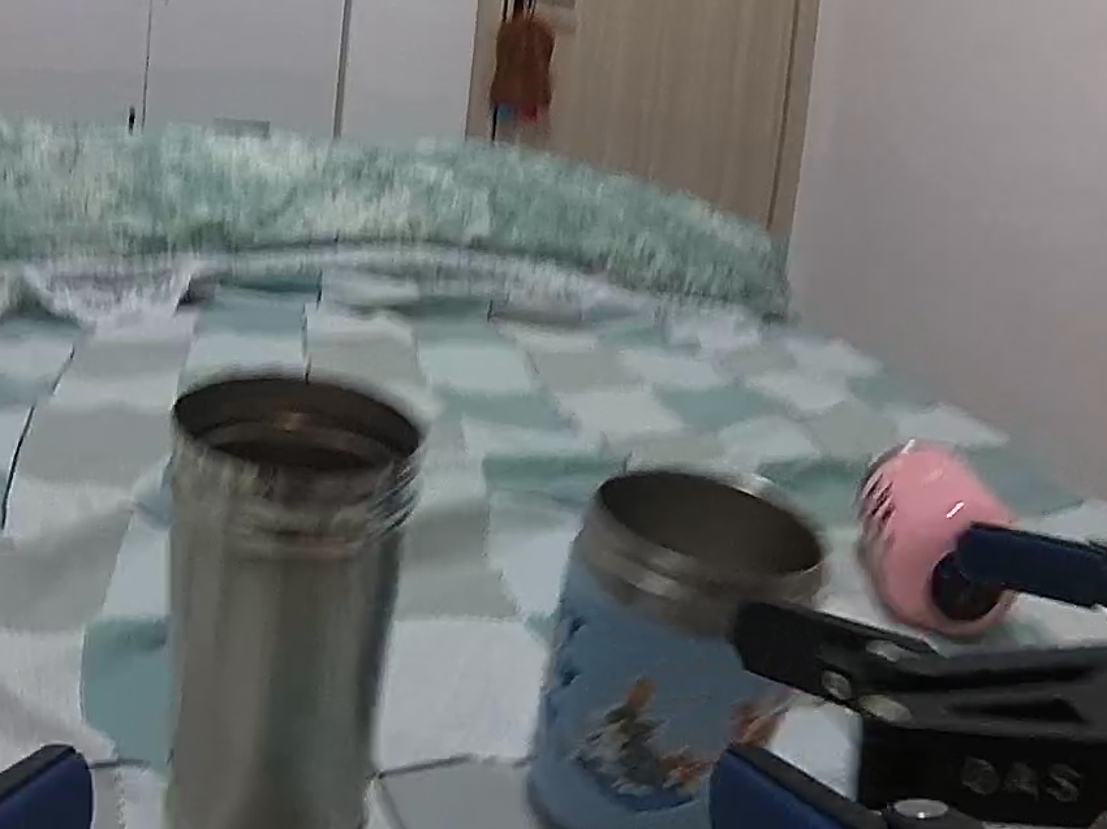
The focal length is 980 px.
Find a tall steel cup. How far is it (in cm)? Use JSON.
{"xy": [288, 475], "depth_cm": 21.6}
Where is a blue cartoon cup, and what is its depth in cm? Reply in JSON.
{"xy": [650, 693], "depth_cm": 27.5}
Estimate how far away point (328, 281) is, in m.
0.976
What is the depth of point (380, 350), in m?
0.852
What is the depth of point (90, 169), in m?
1.036
